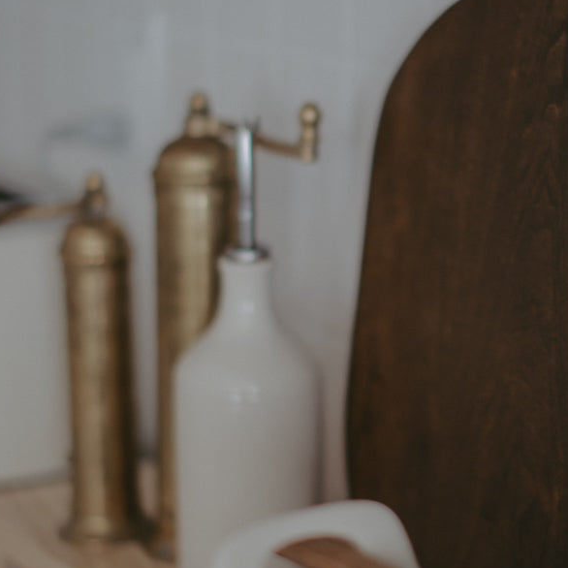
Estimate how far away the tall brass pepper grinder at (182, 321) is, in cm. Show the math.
Edge pixels: (173, 139), (173, 552)
Physical span: about 29.7 cm
Span in the image = 552 - 139 = 413 px
Focal length: about 1450 px
Distance = focal length * physical span / span in the image = 1450 * 29.7 / 413 = 104.3 cm
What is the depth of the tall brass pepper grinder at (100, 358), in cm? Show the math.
Edge pixels: (98, 176), (105, 541)
Physical span: about 28.0 cm
Span in the image = sqrt((105 - 98)^2 + (541 - 176)^2) = 365 px
Distance = focal length * physical span / span in the image = 1450 * 28.0 / 365 = 111.2 cm
